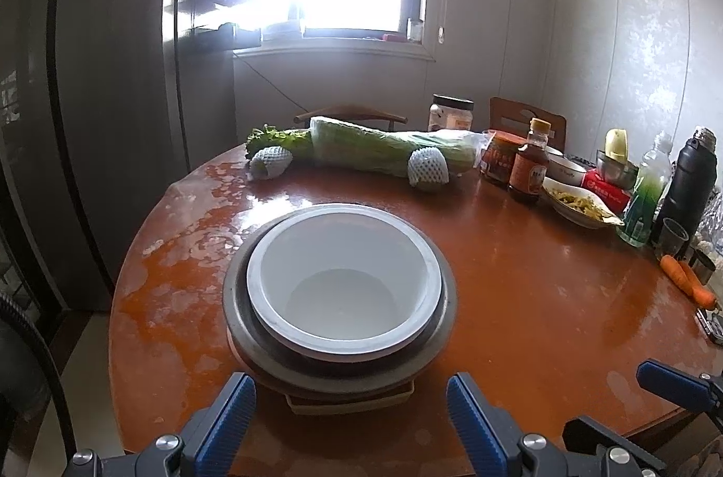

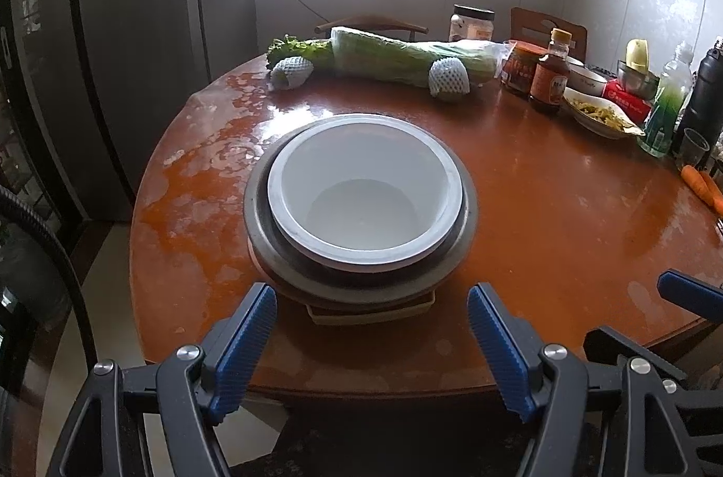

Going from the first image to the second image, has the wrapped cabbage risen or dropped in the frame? risen
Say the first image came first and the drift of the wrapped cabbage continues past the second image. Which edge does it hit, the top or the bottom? the top
